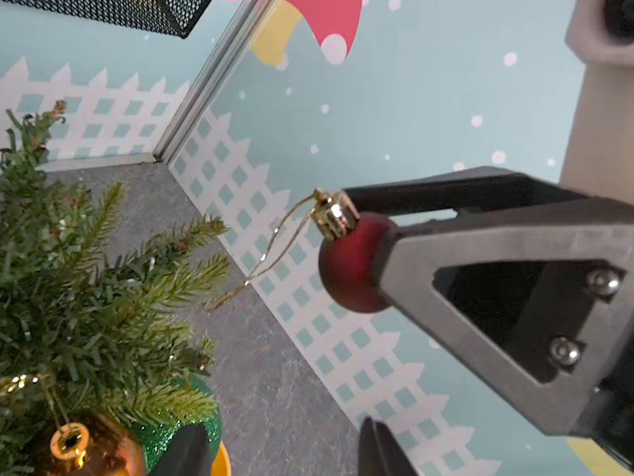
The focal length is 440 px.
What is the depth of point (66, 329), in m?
0.151
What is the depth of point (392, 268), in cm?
11.3
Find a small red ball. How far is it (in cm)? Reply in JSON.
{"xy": [348, 255], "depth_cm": 12.1}
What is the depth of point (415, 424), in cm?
75.8
